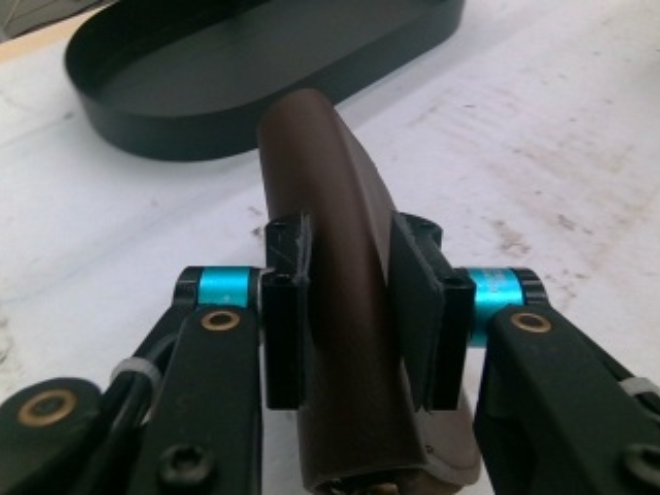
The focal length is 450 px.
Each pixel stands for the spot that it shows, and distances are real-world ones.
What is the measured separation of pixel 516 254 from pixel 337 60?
5.53 inches

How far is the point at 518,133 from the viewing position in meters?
0.257

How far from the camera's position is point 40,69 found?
0.293m

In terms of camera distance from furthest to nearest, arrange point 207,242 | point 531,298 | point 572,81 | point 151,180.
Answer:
1. point 572,81
2. point 151,180
3. point 207,242
4. point 531,298

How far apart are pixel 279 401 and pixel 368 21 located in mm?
324

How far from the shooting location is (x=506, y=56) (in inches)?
12.27

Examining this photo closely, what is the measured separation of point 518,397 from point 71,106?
297 mm

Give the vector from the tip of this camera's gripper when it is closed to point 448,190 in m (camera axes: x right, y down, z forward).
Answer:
(0.054, -0.035, 0.114)

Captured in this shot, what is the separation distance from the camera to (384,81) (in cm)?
28.8

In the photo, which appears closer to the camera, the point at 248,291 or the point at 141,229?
the point at 248,291

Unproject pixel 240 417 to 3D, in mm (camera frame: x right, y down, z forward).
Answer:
(-11, 21, 54)

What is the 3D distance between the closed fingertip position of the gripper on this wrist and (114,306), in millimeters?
119

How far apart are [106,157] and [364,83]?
0.518 ft

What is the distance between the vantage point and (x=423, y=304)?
0.275ft

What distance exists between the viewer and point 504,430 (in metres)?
0.074

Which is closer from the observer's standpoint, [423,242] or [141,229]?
[423,242]

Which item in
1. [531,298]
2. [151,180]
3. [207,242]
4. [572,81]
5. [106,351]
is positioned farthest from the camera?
[572,81]

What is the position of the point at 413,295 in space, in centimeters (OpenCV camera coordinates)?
(1.6, 0.9, 8.9)

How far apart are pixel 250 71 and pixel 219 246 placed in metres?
0.147

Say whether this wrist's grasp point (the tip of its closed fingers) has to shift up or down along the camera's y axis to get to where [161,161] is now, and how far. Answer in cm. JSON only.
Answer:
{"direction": "up", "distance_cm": 5.3}

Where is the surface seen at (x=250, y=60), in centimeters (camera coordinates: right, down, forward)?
(-5.4, -12.7, 29.9)

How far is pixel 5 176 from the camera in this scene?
229 mm

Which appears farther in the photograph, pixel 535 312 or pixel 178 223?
pixel 178 223

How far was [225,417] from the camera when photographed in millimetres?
54

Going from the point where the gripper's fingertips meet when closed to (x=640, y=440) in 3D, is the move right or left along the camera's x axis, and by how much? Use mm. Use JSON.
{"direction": "right", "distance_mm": 31}

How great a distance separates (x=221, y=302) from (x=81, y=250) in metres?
0.147

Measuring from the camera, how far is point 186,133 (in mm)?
222
